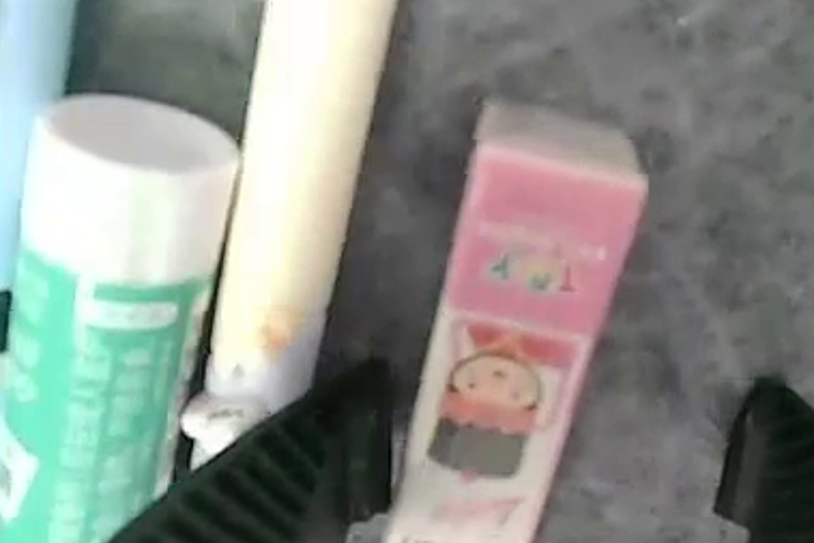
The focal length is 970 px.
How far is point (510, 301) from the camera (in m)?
0.100
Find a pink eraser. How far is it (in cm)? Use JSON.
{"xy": [555, 198], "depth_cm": 9.5}
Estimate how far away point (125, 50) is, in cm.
10.5
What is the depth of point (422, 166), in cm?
10.9
